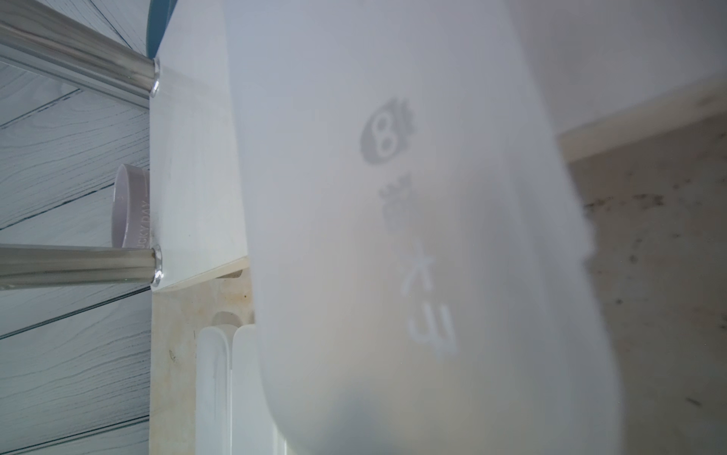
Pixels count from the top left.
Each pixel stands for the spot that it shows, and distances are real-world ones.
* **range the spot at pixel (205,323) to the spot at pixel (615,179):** 36cm.
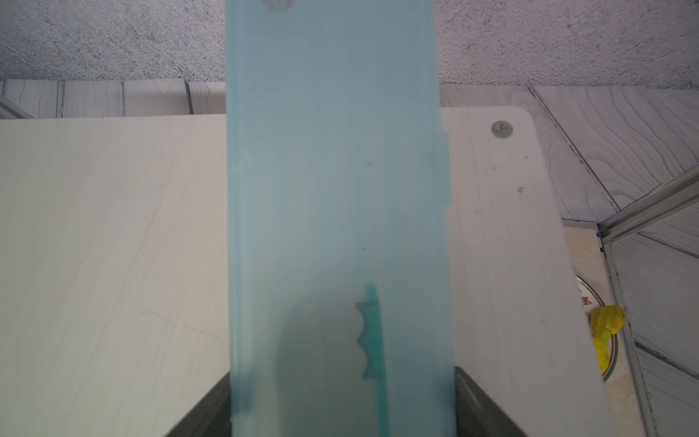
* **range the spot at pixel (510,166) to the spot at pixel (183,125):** 22cm.
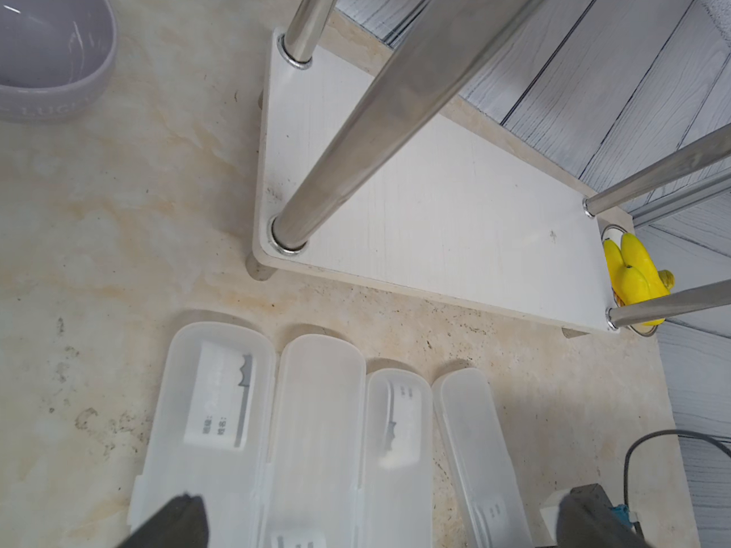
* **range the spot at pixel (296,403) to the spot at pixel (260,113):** 25cm.
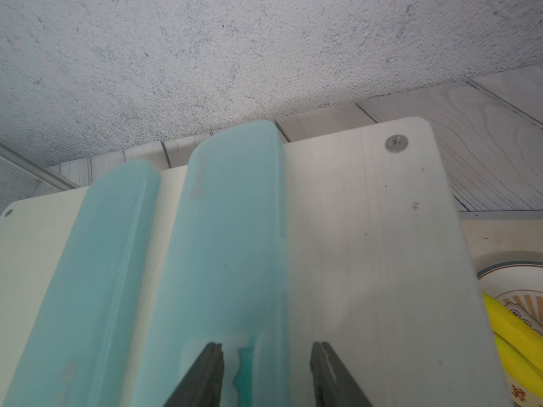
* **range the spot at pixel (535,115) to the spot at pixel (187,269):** 44cm.
